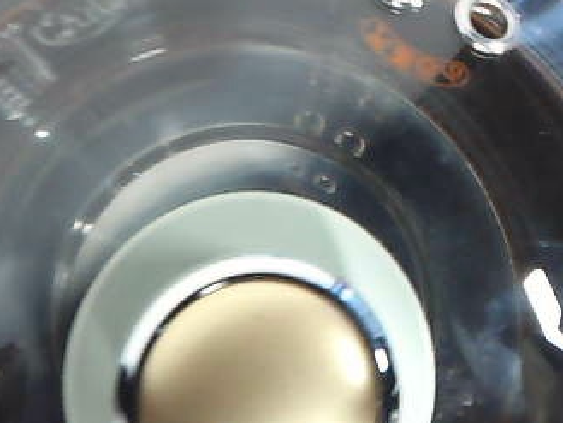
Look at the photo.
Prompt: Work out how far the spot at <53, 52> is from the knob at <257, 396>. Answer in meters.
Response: 0.132 m

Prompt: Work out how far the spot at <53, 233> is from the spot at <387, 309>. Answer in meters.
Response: 0.159 m

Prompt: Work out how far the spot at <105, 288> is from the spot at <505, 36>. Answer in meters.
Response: 0.107 m

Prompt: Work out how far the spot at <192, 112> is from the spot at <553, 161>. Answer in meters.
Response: 0.121 m

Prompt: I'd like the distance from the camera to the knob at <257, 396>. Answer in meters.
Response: 0.126 m

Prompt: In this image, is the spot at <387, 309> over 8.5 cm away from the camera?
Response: Yes

